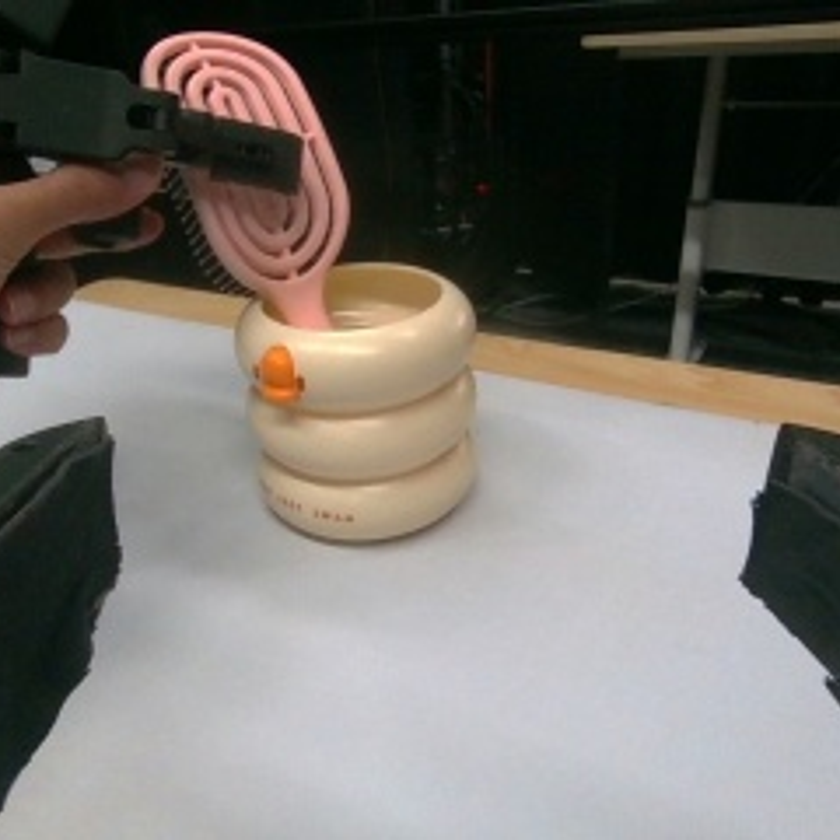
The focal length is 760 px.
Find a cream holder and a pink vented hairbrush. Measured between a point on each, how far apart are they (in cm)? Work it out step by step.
Cream holder: pixel (358, 386), depth: about 29.0 cm
Pink vented hairbrush: pixel (278, 236), depth: about 31.3 cm
Offset in the image plane: about 7.1 cm
Depth offset = 31.3 - 29.0 = 2.3 cm
Distance = sqrt(offset in the image plane^2 + depth offset^2) = sqrt(7.1^2 + 2.3^2) = 7.5 cm
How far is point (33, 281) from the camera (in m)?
0.284
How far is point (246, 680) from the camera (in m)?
0.270
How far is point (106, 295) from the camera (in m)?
0.699
